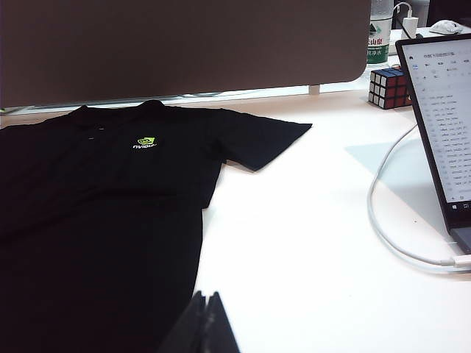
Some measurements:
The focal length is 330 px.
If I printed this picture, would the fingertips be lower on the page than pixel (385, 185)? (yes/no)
Yes
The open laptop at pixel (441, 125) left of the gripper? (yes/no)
No
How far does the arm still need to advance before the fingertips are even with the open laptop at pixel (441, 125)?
250 millimetres
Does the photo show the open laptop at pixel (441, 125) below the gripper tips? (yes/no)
No
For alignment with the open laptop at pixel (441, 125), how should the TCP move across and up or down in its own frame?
203 millimetres right, then 49 millimetres down
